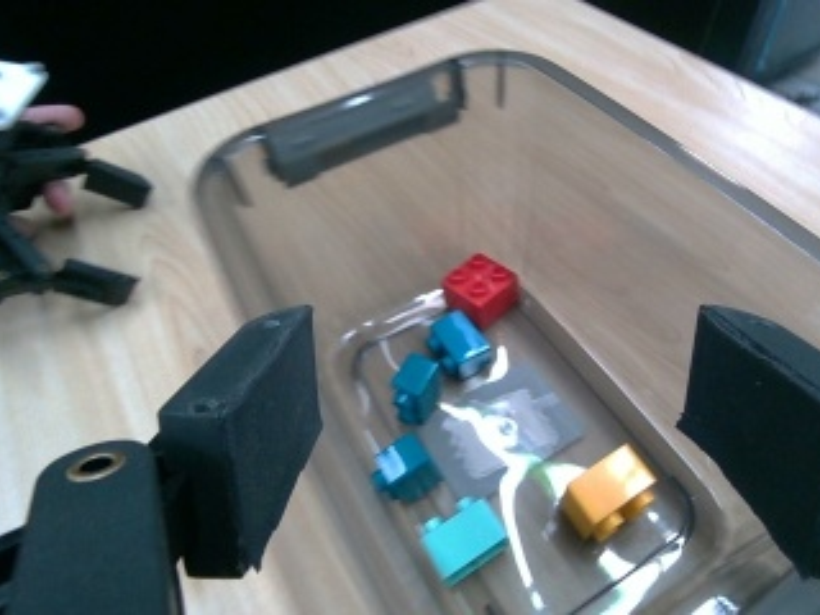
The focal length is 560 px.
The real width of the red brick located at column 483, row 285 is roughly 1.5 inches.
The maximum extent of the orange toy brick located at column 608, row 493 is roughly 1.6 inches.
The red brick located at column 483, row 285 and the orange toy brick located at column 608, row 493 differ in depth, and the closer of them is the orange toy brick.
